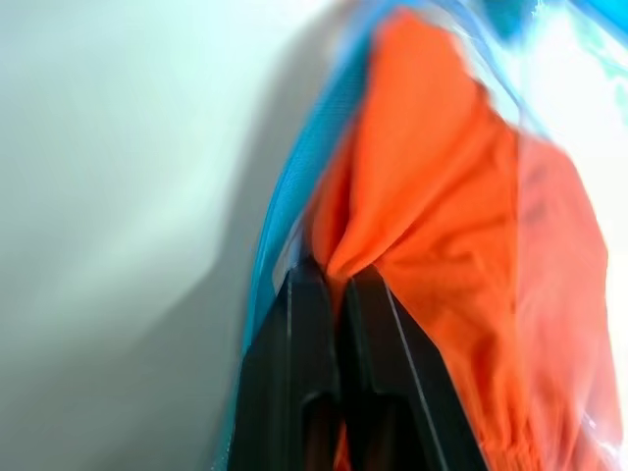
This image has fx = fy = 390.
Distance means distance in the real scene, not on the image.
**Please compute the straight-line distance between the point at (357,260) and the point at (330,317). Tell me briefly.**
Best guess: 0.8 inches.

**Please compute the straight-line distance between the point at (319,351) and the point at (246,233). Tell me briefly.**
Best guess: 1.7 inches.

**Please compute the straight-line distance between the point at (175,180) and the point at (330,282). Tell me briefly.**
Best guess: 1.8 inches.

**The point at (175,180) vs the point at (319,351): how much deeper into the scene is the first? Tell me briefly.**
I'd say 1.2 inches.

